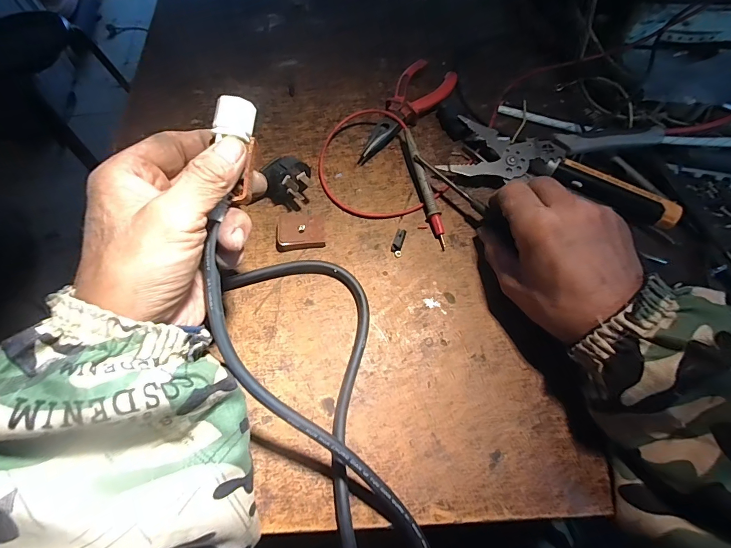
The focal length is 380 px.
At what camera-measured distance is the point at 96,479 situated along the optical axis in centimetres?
17.3

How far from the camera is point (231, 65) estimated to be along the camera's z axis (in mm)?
401

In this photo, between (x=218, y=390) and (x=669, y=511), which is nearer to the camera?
(x=218, y=390)

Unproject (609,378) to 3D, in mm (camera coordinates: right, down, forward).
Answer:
(145, 62, 232)

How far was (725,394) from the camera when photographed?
0.20 meters

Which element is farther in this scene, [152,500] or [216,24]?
[216,24]

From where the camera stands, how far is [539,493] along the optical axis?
260mm

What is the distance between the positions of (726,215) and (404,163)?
11.47 inches

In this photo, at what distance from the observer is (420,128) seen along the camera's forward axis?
0.38m

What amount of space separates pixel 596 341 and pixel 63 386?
0.911 feet

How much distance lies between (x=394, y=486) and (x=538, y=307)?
0.15 metres

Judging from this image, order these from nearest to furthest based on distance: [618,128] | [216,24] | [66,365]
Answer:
[66,365] < [618,128] < [216,24]

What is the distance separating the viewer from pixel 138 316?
6.92 inches

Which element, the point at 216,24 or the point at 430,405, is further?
the point at 216,24

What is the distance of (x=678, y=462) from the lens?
225 mm

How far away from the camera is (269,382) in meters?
0.28

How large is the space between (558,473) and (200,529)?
0.23 metres

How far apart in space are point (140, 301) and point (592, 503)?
0.987ft

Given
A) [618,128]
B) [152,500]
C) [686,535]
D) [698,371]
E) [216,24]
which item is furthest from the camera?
[216,24]

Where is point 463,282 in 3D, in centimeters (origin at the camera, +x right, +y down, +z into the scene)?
(8.2, 0.6, 31.8)

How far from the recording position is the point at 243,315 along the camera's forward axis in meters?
0.30

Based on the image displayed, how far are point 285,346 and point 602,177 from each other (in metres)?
0.31

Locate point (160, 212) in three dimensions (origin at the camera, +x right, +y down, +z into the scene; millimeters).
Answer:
(-97, -30, 175)
